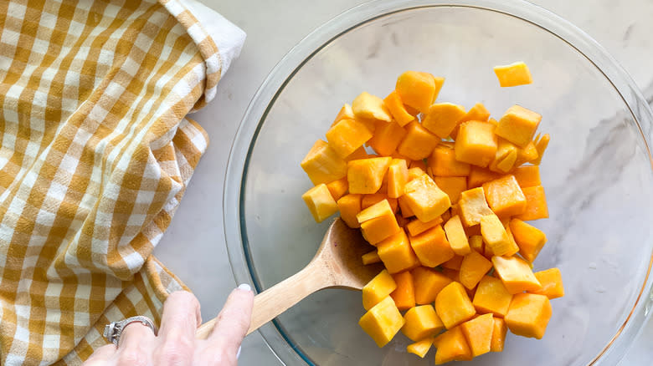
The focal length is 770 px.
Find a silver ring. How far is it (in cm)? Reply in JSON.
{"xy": [122, 324], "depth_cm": 37.8}
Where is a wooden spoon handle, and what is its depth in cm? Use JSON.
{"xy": [279, 298], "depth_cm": 39.2}
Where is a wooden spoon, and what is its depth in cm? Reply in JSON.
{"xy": [314, 277], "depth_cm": 41.2}
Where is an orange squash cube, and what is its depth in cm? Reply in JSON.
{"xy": [382, 322], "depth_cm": 39.1}
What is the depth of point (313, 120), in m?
0.45
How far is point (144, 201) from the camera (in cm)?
43.7
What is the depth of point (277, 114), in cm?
45.1
